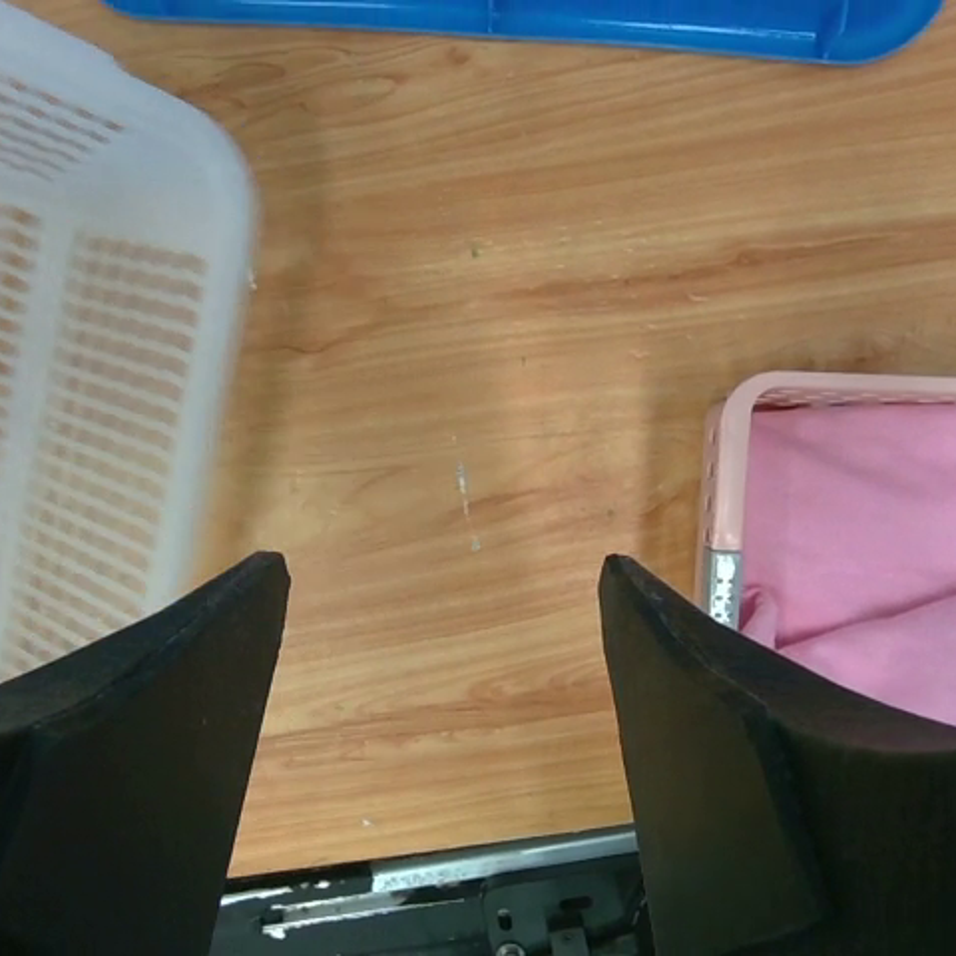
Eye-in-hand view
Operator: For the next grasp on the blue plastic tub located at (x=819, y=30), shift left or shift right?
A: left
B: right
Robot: B
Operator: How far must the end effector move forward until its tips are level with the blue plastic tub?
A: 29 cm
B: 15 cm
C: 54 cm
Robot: A
